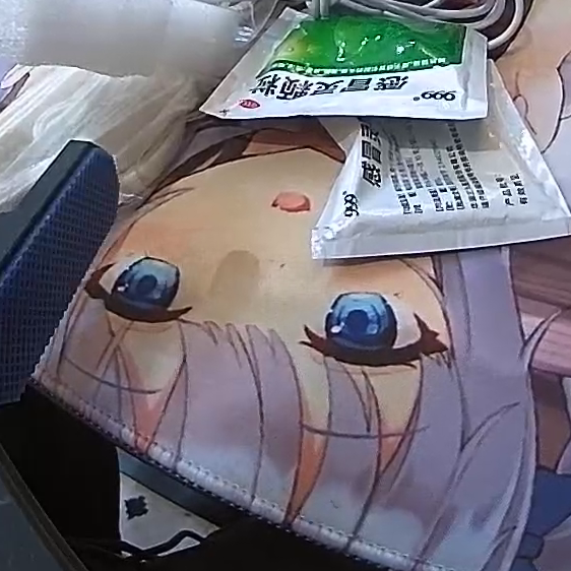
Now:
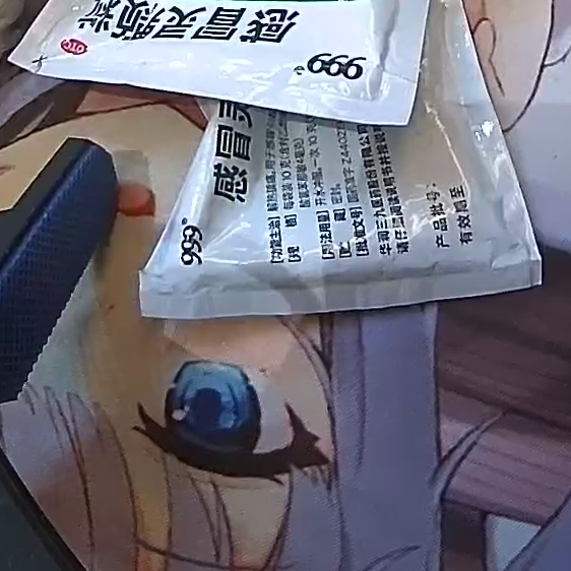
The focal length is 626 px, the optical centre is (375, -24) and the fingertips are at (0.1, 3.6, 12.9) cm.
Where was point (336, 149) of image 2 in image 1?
[434, 160]
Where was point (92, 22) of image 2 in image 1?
[261, 90]
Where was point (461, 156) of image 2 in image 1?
[516, 159]
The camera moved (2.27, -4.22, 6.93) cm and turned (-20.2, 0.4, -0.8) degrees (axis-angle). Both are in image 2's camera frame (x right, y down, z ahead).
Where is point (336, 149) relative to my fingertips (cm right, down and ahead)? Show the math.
In image 1: (434, 160)
Lens distortion: small
Without the rotation = (434, 160) rotated by (20.2, -0.4, 0.8) degrees = (426, -65)
Parallax in y = -65 − 149 = -214 px
Pixels from centre = -65 − (-24) = -41 px
Depth = (focal length × move down − pixels from centre × move ahead) ÷ parallax = (626 × (-4.22) − (-41) × 6.93) ÷ (-214) = (-2641.72 − (-284.13)) ÷ (-214) = -2357.59 ÷ (-214) = 11.0 cm
Right of the camera = (x − centre x) × depth ÷ focal length = (336 − 375) × 11.0 ÷ 626 = -0.7 cm
Down from the camera = (y − centre y) × depth ÷ focal length = (149 − (-24)) × 11.0 ÷ 626 = 3.0 cm
From the fingertips = (right, down, depth) − fingertips = (-0.7, 3.0, 11.0) − (0.1, 3.6, 12.9) = (-0.8, -0.6, -1.9) cm
Between the fingers? yes
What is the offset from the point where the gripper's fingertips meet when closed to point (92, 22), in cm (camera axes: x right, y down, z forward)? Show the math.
In image 1: (261, 90)
Lens distortion: too large to triangulate
Depth ≈ 12.1 cm
Right of the camera ≈ -5.9 cm
Down from the camera ≈ 1.0 cm
From the fingertips = (right, down, depth) − fingertips = (-5.9, 1.0, 12.1) − (0.1, 3.6, 12.9) = (-6.0, -2.6, -0.8) cm
Between the fingers? no
